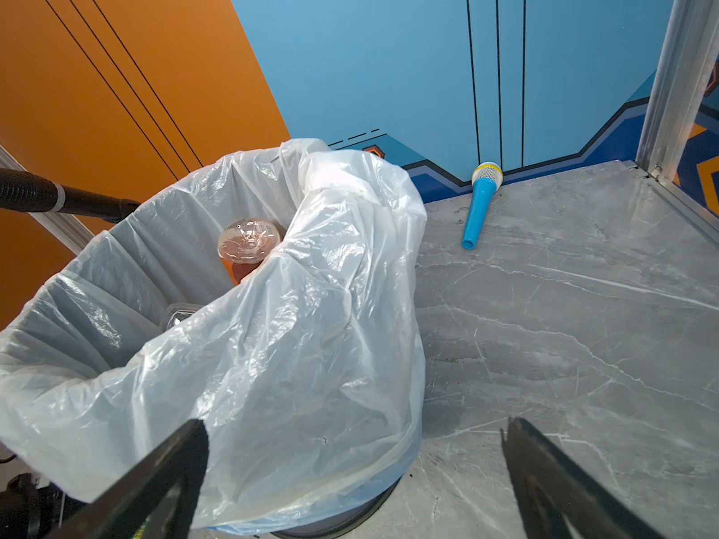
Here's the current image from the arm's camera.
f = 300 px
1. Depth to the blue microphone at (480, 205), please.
0.499m
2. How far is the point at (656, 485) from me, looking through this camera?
0.245m
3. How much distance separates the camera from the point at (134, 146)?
0.590m
